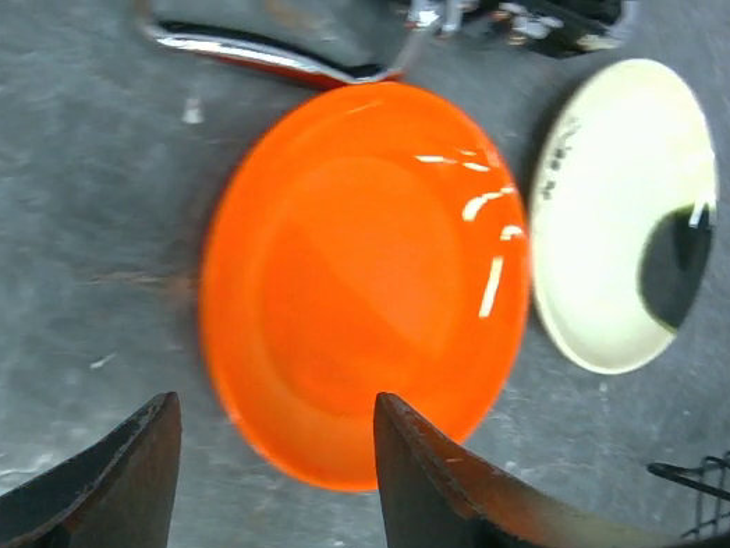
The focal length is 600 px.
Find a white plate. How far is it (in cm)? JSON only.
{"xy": [626, 183], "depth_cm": 30.3}
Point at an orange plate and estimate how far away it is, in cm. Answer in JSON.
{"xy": [368, 274], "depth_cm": 23.3}
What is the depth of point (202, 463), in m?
0.22
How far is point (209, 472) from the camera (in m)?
0.22
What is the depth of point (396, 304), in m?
0.24
